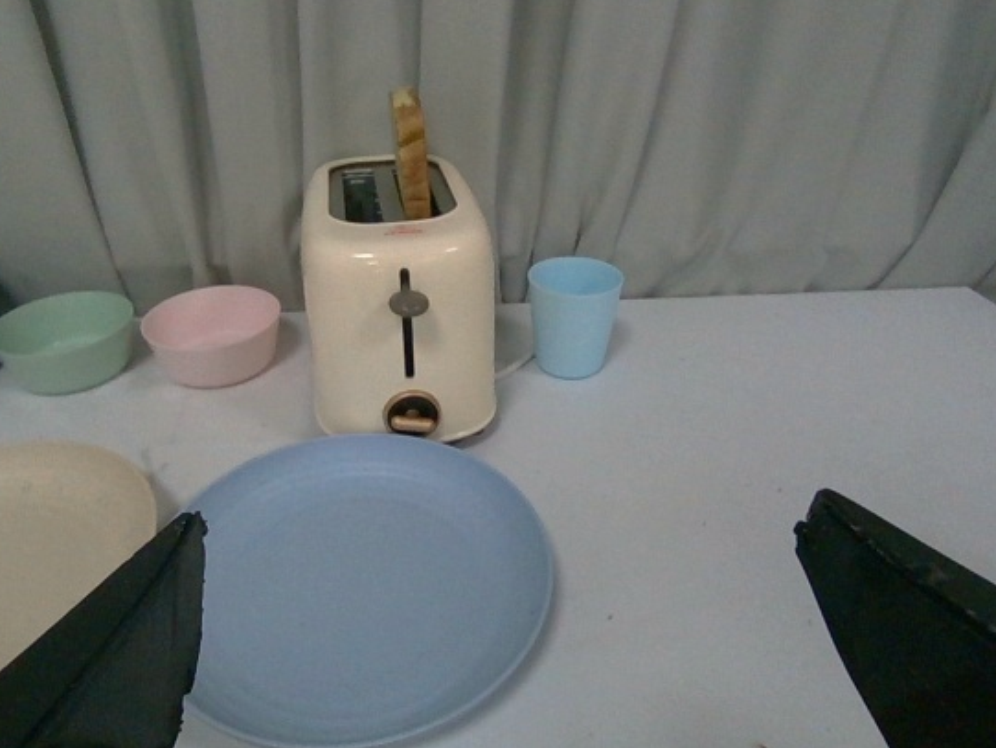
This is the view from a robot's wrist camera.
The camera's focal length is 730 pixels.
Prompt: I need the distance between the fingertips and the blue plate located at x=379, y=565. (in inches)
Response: Roughly 14.0 inches.

